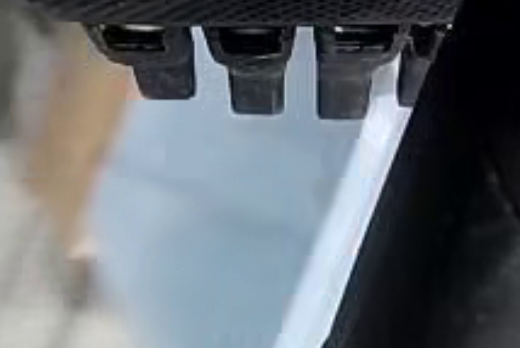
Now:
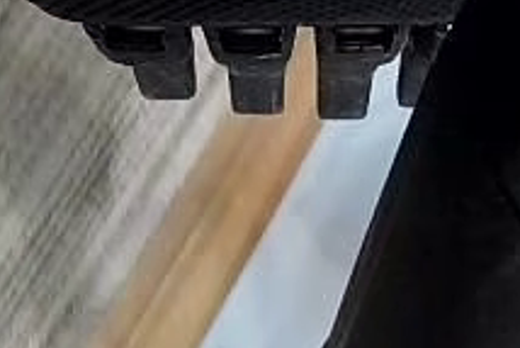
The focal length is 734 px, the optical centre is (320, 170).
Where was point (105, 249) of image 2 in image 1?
hidden
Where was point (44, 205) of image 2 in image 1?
out of view
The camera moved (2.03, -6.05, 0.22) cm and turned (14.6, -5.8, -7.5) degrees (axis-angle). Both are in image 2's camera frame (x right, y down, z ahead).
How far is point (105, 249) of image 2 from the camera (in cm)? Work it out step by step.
Match in image 1: hidden, so can't triangulate
Depth by eye ≈ 60.3 cm
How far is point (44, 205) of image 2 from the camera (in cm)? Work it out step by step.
Match in image 1: out of view, so can't triangulate
Depth by eye ≈ 57.9 cm
